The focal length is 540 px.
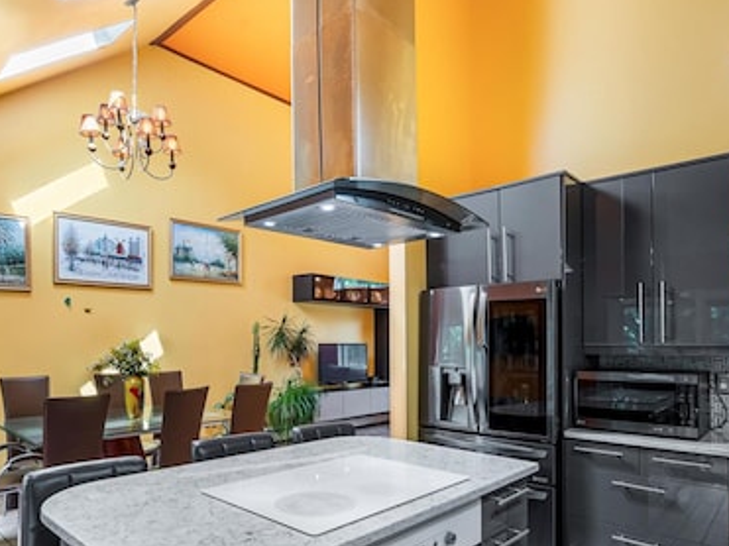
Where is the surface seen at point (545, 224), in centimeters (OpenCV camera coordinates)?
(101, -26, 312)

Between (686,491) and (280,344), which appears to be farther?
(280,344)

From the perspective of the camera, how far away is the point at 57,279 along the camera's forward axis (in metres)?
4.86

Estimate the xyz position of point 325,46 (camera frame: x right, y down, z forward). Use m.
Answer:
(-0.16, -0.86, 2.12)

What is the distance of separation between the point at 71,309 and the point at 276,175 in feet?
10.3

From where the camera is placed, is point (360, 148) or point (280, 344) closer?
point (360, 148)

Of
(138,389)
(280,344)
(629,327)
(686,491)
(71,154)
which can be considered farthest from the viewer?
(280,344)

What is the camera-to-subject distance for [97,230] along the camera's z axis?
16.9 feet

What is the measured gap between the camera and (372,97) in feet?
6.72

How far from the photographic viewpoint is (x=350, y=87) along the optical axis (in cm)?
202

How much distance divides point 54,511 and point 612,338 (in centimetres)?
285

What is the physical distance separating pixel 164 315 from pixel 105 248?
0.92 m

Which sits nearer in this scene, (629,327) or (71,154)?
(629,327)

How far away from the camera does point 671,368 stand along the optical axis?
319 cm

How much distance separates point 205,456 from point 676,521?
2.26 metres

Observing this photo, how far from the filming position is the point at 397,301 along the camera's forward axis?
3.54m

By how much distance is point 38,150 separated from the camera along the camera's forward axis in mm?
4842

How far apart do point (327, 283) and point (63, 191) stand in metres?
3.26

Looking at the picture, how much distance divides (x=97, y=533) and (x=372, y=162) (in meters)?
1.46

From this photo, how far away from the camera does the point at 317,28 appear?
2175 mm

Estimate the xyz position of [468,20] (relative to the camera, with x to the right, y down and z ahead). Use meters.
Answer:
(0.77, -1.90, 4.29)

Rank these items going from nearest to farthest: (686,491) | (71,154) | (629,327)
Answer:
(686,491) < (629,327) < (71,154)

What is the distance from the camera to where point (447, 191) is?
389 cm
